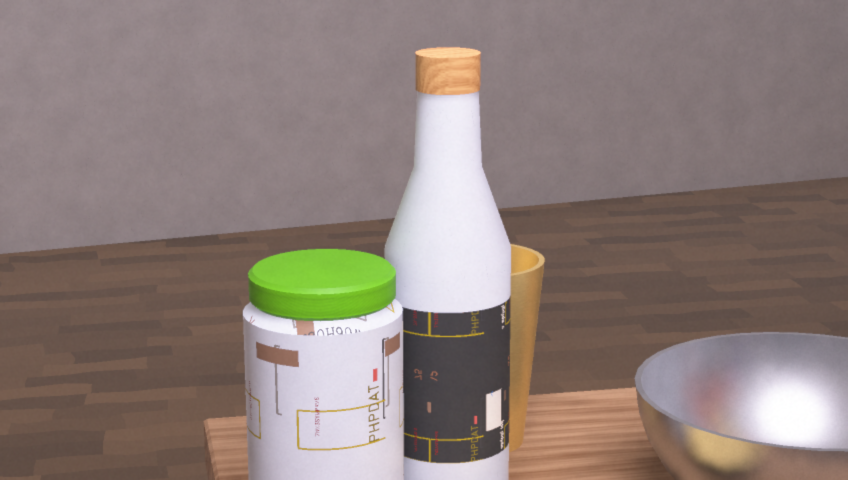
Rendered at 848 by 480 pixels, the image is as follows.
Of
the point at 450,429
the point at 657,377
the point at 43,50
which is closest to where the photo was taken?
the point at 450,429

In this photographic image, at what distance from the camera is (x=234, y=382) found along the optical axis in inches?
116.78

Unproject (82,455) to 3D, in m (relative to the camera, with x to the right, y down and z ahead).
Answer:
(-0.526, 0.332, 2.658)

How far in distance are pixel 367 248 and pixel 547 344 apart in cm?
73.2

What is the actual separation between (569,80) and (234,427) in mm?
3179

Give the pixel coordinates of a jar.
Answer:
(324,367)

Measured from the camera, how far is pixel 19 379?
9.790ft

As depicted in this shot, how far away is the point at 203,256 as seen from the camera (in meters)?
3.717

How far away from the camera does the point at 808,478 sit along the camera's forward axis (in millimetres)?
772

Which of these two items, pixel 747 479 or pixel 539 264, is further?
pixel 539 264

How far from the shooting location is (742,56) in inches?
165.91

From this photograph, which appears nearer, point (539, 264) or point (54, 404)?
point (539, 264)

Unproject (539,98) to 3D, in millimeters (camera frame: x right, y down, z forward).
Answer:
(272, -333, 4066)

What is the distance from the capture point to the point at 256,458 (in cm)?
78.6

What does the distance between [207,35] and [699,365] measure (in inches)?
116.84

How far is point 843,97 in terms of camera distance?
433.8 centimetres

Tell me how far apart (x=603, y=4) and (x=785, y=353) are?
10.513ft

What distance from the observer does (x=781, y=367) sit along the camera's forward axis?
0.921m
